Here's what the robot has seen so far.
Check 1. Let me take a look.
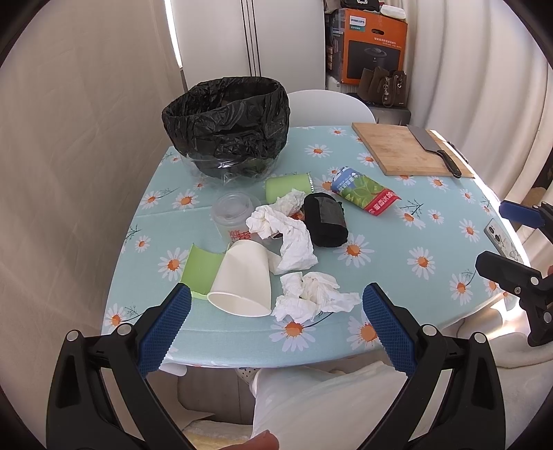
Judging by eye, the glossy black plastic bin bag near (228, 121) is 11.5 inches from the camera.
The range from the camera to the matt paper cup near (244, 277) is 10.2 inches.
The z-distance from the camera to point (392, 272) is 11.7 inches.
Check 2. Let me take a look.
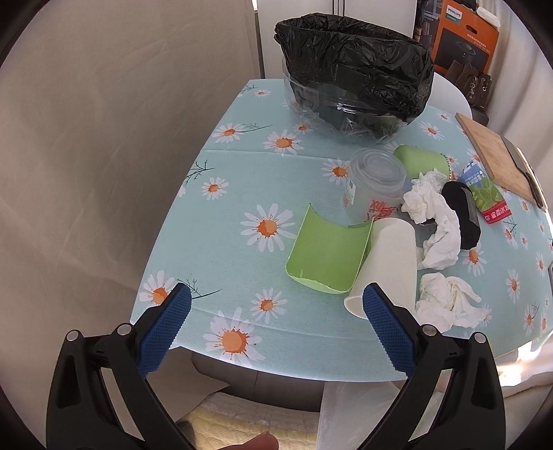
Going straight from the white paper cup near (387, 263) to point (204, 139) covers 28.6 inches.
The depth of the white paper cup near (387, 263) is 6.4 inches.
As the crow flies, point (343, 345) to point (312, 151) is 10.6 inches.
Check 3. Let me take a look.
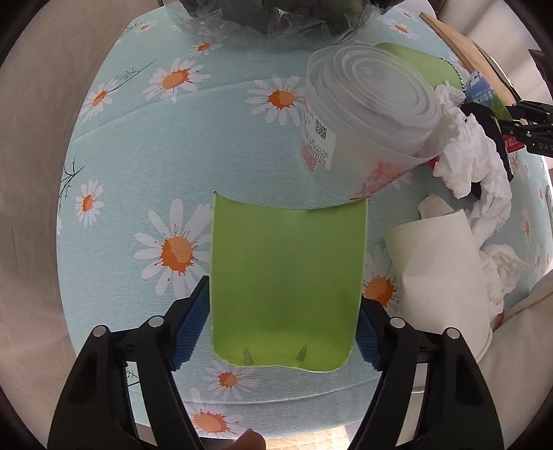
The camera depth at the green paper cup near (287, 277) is 4.1 inches.
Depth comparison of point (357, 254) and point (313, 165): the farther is point (313, 165).
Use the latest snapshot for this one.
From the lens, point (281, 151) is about 5.3 inches away.
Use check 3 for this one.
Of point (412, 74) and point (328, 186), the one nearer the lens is point (412, 74).
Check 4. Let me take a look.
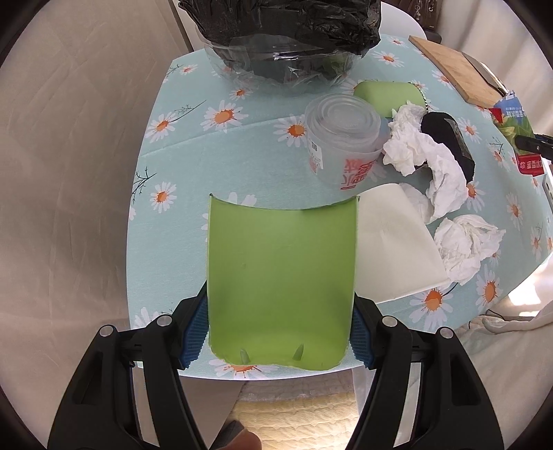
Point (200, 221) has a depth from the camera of 8.5 inches.
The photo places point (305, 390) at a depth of 20.2 inches.
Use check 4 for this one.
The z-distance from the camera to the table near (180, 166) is 9.5 inches.
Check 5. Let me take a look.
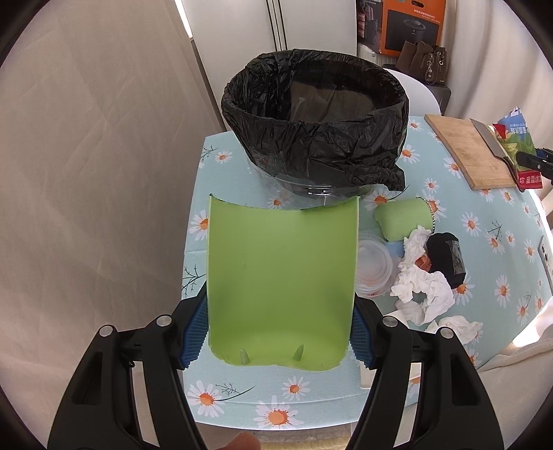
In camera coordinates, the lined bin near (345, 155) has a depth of 7.3 inches.
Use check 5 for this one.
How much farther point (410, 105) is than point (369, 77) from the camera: 8.8 inches.
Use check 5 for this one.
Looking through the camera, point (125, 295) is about 14.9 inches away.
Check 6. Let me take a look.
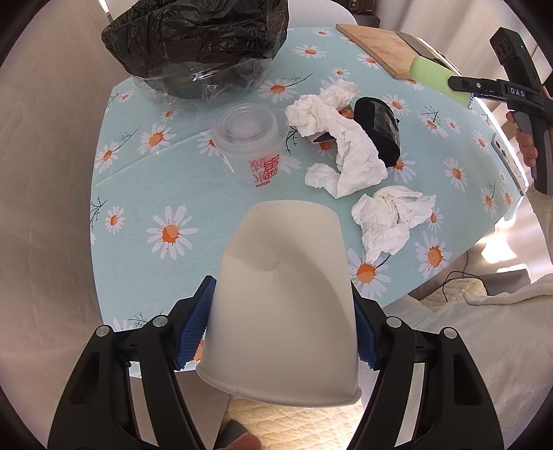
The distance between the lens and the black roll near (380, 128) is 7.9 inches.
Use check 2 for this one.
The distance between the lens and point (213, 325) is 7.9 inches.
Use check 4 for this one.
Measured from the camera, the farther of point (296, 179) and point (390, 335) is point (296, 179).
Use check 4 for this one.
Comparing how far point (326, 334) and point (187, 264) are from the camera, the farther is point (187, 264).
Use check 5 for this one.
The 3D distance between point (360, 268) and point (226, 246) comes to 6.7 inches.
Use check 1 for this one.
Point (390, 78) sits 33.2 inches from the camera.
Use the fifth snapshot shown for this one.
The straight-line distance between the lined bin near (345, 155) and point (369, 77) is 7.9 inches.
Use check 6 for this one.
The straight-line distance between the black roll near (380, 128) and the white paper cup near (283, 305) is 8.5 inches.
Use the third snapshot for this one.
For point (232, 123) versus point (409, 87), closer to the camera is point (409, 87).
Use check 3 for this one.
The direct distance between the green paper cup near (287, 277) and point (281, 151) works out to 3.2 inches.
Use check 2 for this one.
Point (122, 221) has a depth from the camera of 15.3 inches.
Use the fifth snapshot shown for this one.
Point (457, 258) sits 8.3 inches from the camera.
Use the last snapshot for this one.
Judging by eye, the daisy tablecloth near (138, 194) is 9.5 inches from the camera.
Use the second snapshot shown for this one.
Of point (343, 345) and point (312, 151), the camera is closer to point (343, 345).
